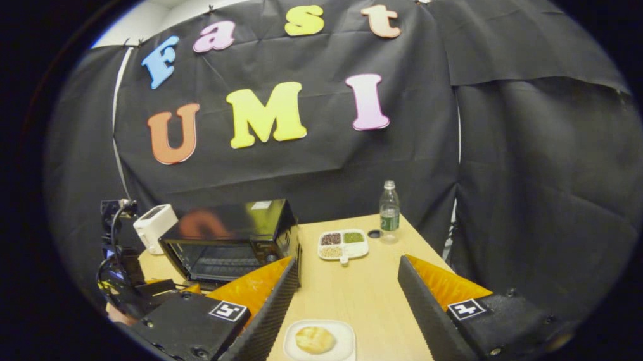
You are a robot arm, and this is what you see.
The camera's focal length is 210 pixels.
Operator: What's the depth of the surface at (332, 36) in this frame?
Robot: Looking through the camera, the surface at (332, 36) is about 76.0cm away.
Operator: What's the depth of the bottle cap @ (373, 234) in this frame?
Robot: Looking through the camera, the bottle cap @ (373, 234) is about 64.7cm away.
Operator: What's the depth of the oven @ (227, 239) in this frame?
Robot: Looking through the camera, the oven @ (227, 239) is about 38.7cm away.
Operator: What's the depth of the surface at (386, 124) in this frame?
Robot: Looking through the camera, the surface at (386, 124) is about 86.2cm away.
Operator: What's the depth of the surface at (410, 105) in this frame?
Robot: Looking through the camera, the surface at (410, 105) is about 82.8cm away.
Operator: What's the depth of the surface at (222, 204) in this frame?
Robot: Looking through the camera, the surface at (222, 204) is about 89.3cm away.
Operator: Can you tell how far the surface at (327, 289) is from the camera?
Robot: From the viewpoint of this photo, the surface at (327, 289) is 44.4cm away.
